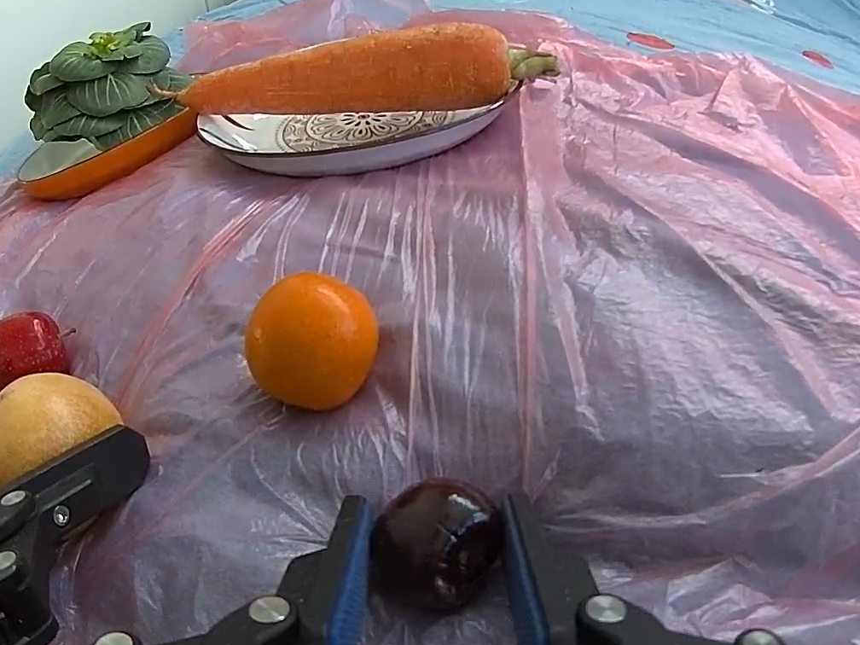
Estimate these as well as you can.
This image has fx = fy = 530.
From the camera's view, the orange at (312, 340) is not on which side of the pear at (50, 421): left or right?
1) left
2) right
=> 1
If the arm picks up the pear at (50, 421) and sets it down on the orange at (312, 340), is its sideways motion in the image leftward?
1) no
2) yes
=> 1
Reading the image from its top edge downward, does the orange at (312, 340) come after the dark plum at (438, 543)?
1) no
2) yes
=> 1
